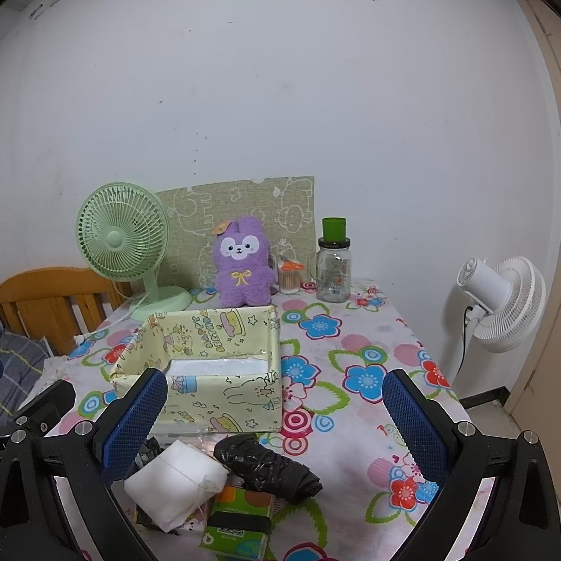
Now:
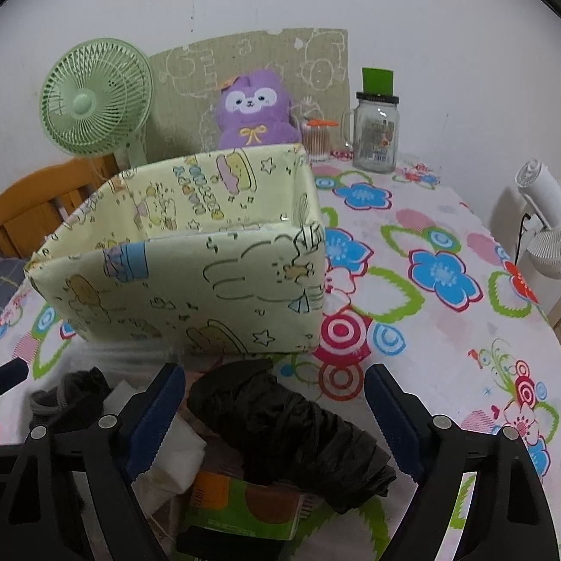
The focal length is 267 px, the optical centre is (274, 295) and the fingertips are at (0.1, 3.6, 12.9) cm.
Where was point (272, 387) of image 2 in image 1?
[257, 445]
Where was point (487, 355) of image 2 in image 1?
[391, 427]
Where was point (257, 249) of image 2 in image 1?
[248, 383]
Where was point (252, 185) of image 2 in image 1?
[243, 332]
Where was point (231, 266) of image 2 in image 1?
[237, 389]
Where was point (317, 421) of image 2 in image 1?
[278, 460]
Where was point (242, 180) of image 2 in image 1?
[236, 328]
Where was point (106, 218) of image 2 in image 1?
[148, 345]
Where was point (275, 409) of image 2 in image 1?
[257, 455]
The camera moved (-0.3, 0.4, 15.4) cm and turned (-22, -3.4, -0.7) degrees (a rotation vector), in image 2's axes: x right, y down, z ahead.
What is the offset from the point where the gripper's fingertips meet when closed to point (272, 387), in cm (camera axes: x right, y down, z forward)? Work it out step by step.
Same point in image 1: (257, 445)
Lens distortion: too large to triangulate
Depth by eye ≈ 13.5 cm
Right of the camera = (x - centre x) * depth / focal length = (272 - 274) * 13.5 / 267 = -0.1 cm
Down from the camera = (y - centre y) * depth / focal length = (387 - 295) * 13.5 / 267 = 4.7 cm
Offset = (right, down, depth) - fingertips = (-0.1, 4.7, 13.5) - (0.1, 3.6, 12.9) = (-0.2, 1.1, 0.6) cm
Would the fingertips close on that exact spot? maybe
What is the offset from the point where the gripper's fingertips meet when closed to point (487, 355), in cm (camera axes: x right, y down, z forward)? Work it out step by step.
Same point in image 1: (391, 427)
Lens distortion: too large to triangulate
Depth by eye ≈ 15.3 cm
Right of the camera ≈ 16.5 cm
Down from the camera ≈ 4.6 cm
Offset = (right, down, depth) - fingertips = (16.5, 4.6, 15.3) - (0.1, 3.6, 12.9) = (16.4, 1.0, 2.4) cm
Would the fingertips close on that exact spot? no
